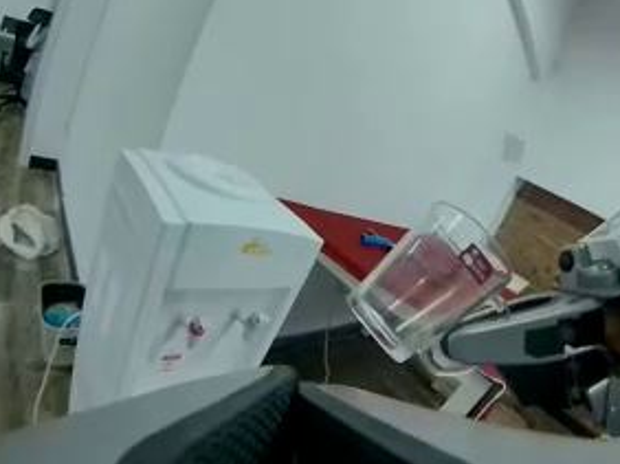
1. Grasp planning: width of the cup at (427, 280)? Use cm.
6.9 centimetres
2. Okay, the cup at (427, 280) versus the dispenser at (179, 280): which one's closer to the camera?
the cup
